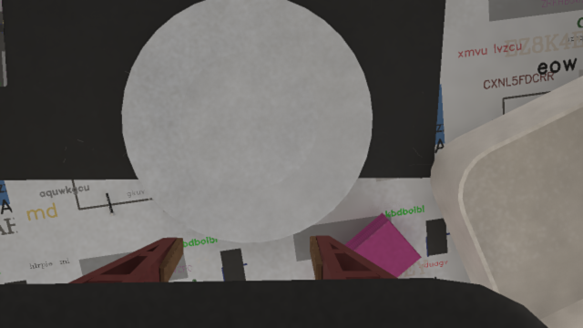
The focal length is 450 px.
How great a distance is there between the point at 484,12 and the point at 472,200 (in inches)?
7.68

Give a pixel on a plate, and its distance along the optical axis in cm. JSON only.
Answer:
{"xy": [247, 118], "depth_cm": 45.2}

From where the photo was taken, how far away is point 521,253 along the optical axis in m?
0.505

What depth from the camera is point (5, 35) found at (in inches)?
16.71

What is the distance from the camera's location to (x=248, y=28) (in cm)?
42.9

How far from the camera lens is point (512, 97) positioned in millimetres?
474

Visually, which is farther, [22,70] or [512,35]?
[512,35]

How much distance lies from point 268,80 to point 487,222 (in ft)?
0.929

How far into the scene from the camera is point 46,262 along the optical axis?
18.49 inches

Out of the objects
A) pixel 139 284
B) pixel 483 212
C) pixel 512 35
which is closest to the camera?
pixel 139 284

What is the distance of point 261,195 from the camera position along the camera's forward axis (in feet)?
1.529

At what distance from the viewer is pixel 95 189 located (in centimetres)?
45.9

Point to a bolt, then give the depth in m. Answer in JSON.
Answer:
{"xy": [109, 205], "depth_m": 0.459}

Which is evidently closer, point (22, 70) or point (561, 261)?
point (22, 70)

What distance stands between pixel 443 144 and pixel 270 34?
21.3cm

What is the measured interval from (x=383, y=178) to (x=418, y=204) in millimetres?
50

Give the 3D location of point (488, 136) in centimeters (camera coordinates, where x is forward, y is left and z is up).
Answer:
(43.8, -19.1, 2.7)

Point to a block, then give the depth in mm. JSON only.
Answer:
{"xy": [384, 246], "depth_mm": 465}

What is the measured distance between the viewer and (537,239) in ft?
1.652

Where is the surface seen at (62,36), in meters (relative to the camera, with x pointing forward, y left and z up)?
(0.428, 0.217, 0.120)
